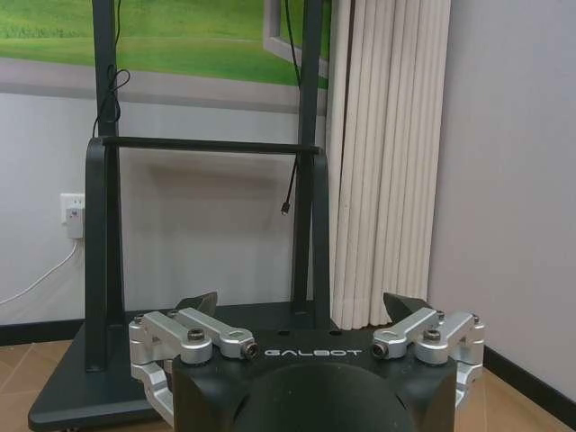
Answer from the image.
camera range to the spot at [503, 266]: 94.3 cm.
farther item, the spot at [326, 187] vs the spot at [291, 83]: The spot at [291, 83].
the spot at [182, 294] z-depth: 109.7 cm.
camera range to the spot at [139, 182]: 100.5 cm.
